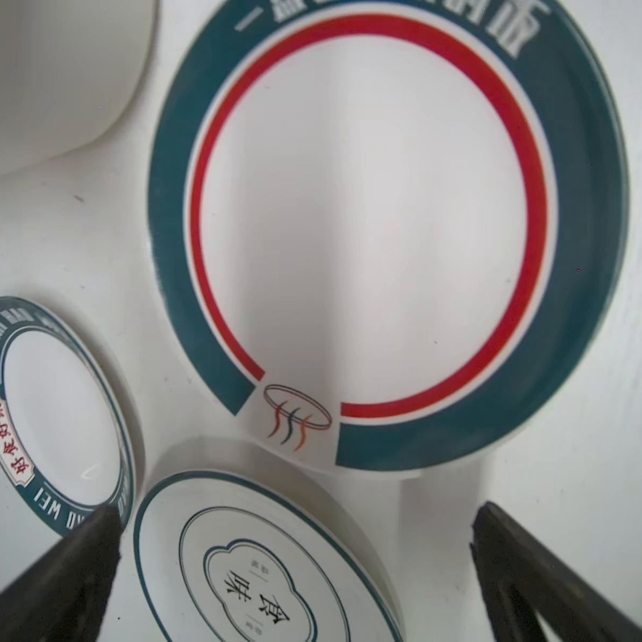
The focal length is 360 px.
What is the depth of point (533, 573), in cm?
7.2
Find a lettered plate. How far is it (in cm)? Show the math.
Pixel: (388, 199)
Edge pixels: (151, 237), (624, 237)
Size in the image = 624 − 151 = 473 px
Actual size ≈ 17.5 cm
Distance = focal length × actual size / size in the image = 360 × 17.5 / 473 = 13.3 cm
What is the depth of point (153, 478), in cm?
24.4
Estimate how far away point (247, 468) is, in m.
0.20
